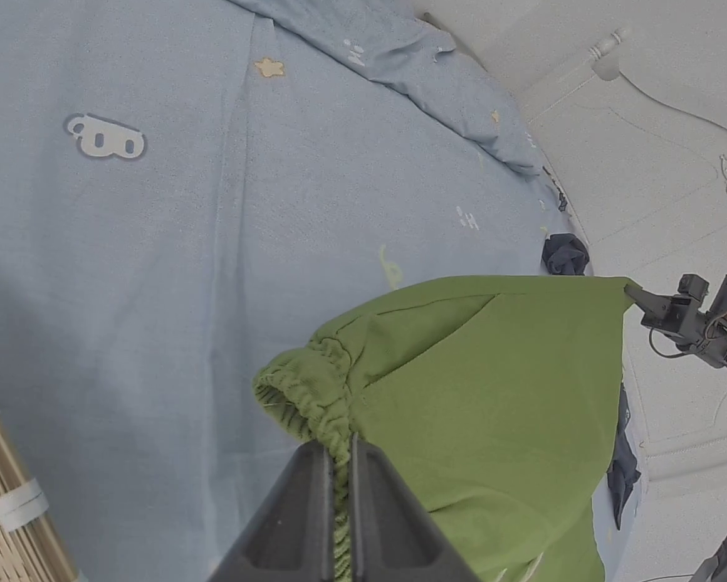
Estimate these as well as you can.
pixel (505, 251) depth (from camera):
0.471 m.
pixel (198, 486) camera range:
0.124 m.
which farther pixel (625, 156) vs pixel (534, 126):
Pixel (534, 126).
spatial distance pixel (625, 156) to pixel (534, 126):
0.378 m.
foreground pick, pixel (75, 441) vs pixel (455, 88):
Pixel (75, 441).
